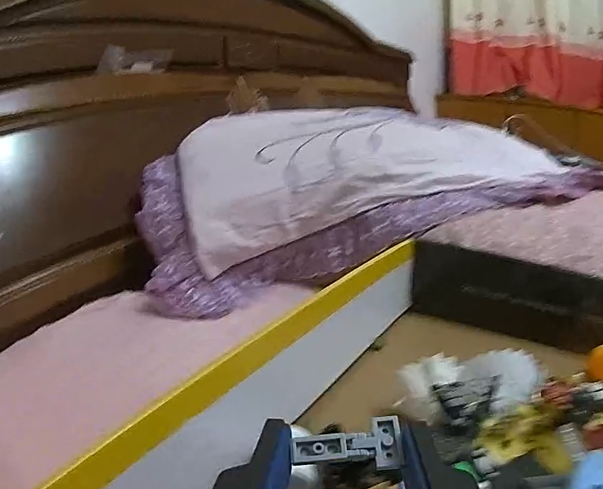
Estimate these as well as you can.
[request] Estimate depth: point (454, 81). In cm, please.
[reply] It's 227 centimetres away.
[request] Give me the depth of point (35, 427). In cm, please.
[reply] Estimated at 32 centimetres.
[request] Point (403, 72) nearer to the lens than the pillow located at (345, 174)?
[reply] no
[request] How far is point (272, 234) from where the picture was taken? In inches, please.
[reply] Close to 22 inches.
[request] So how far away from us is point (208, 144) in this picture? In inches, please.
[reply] Maybe 27 inches.
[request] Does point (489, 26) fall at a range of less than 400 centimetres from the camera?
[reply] yes
